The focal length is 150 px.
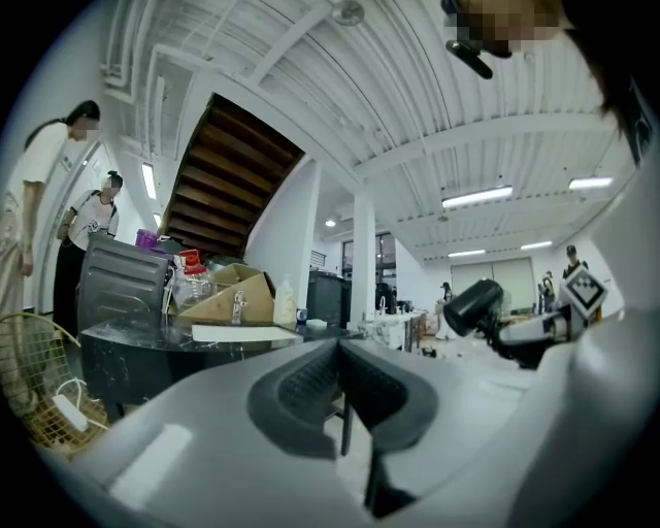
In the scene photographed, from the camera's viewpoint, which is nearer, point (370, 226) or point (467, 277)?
point (370, 226)

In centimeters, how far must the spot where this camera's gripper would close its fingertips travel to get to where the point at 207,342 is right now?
46.7

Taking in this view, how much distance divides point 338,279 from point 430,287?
15.992 feet

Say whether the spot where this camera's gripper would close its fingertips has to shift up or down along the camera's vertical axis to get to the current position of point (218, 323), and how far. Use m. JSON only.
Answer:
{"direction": "down", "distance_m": 0.227}

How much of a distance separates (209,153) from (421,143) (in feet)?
8.148

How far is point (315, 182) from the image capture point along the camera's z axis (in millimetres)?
1681

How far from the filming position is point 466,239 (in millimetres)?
4028

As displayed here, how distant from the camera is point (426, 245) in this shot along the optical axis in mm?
4749

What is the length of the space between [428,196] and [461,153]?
106.0cm

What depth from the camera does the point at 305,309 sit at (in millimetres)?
1009

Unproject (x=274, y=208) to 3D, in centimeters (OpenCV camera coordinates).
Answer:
(-87.9, -82.0, 218.4)

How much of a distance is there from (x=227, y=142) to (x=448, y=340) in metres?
5.717

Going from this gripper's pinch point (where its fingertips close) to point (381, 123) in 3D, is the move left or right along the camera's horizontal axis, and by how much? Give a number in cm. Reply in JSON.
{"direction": "right", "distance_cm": 52.9}

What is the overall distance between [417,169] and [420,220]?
1.514 metres

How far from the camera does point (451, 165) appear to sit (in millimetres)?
1756

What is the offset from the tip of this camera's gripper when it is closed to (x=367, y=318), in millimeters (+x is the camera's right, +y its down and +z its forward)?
(378, 566, 1564)

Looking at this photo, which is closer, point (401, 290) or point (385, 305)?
point (385, 305)

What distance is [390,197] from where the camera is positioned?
2713 millimetres

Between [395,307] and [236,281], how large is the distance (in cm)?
286.6

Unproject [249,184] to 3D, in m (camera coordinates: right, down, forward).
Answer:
(-1.121, -1.057, 1.792)

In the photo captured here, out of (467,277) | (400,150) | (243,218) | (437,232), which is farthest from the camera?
(467,277)

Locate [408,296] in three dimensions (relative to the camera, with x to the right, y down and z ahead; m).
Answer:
(2.930, 1.292, 5.622)

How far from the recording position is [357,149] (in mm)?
1781

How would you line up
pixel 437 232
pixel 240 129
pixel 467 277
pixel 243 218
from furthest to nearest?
pixel 467 277, pixel 437 232, pixel 243 218, pixel 240 129

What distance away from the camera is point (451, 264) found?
495.0cm

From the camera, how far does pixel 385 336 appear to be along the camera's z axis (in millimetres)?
1212

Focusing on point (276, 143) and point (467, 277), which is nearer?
point (276, 143)
